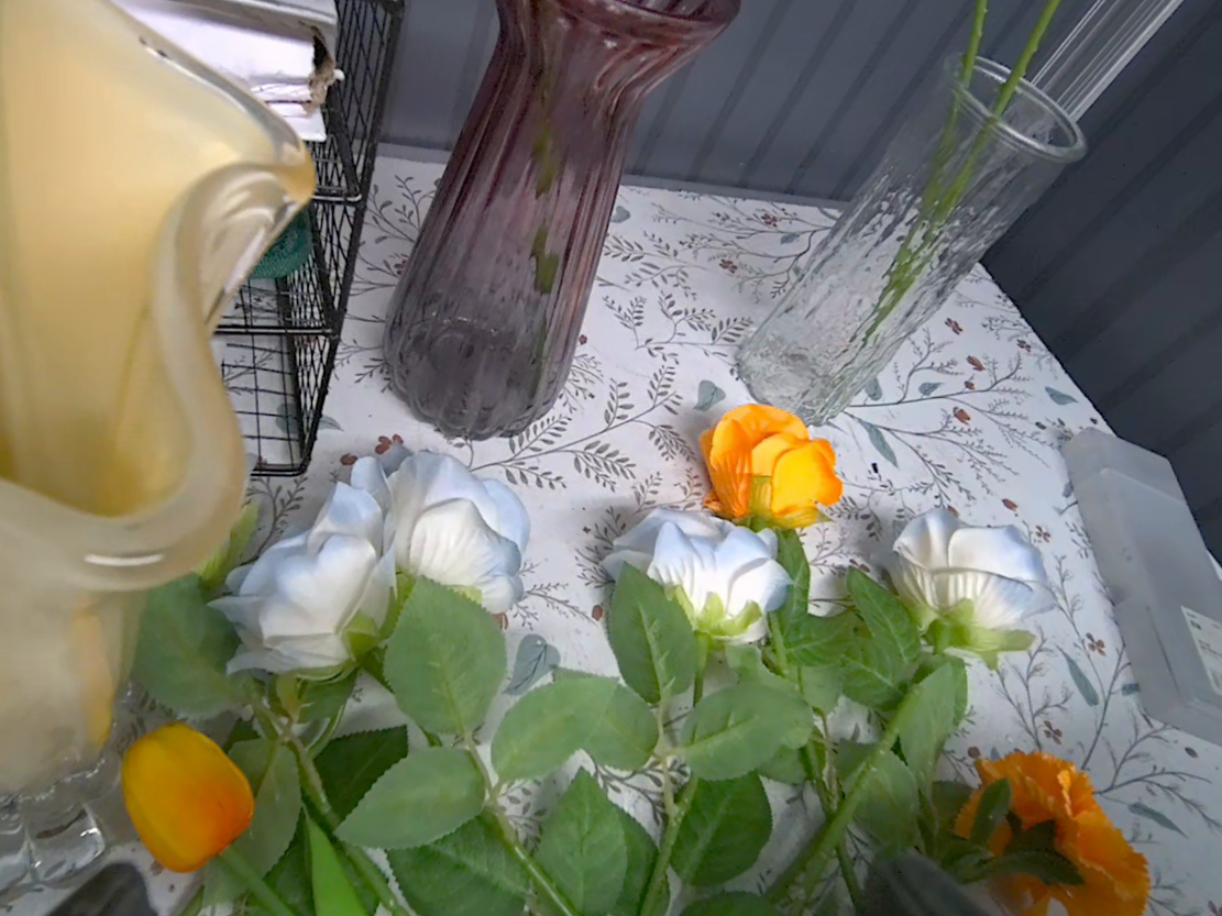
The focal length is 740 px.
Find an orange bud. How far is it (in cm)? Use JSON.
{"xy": [185, 787], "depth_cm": 23.7}
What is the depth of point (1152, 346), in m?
0.62
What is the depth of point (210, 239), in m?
0.11
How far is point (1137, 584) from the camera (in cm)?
47.0
